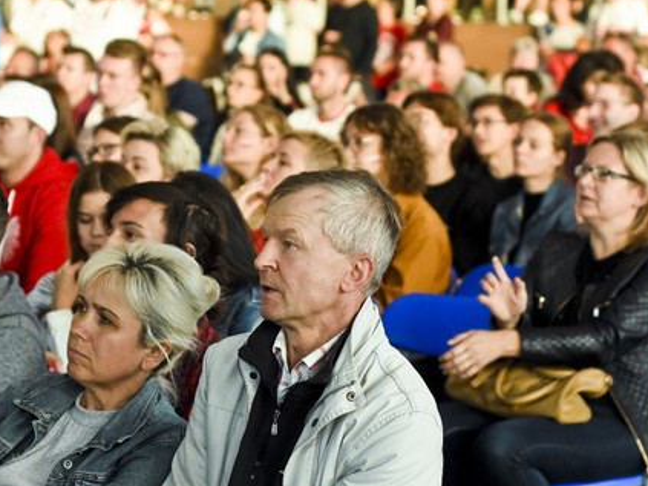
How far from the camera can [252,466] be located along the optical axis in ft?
9.96

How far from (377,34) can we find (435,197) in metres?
6.11

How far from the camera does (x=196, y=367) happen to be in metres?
3.62

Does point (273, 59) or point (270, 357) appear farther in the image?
point (273, 59)

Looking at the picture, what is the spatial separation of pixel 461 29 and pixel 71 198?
9224 millimetres

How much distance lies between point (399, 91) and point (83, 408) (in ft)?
21.8

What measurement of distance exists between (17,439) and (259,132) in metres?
3.77

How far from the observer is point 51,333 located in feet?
15.4

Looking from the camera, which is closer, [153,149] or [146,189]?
[146,189]

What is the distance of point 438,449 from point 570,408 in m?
1.75

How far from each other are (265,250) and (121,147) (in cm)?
311

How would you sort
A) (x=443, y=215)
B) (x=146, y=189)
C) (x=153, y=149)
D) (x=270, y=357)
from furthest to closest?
(x=443, y=215) → (x=153, y=149) → (x=146, y=189) → (x=270, y=357)

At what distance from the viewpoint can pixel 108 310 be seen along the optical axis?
11.0 feet

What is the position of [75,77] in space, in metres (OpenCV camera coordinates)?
(-1.39, -0.93, 9.77)

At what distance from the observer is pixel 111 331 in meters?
3.32

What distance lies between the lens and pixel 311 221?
10.3 ft

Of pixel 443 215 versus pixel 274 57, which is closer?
pixel 443 215

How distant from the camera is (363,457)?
2.93m

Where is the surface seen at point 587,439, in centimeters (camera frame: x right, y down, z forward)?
(71, 53, 469)

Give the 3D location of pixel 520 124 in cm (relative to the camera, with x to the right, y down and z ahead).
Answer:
(79, -48, 709)

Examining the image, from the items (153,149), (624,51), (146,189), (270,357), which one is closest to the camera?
(270,357)

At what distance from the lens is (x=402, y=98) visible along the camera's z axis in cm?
950

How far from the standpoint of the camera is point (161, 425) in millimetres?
3212
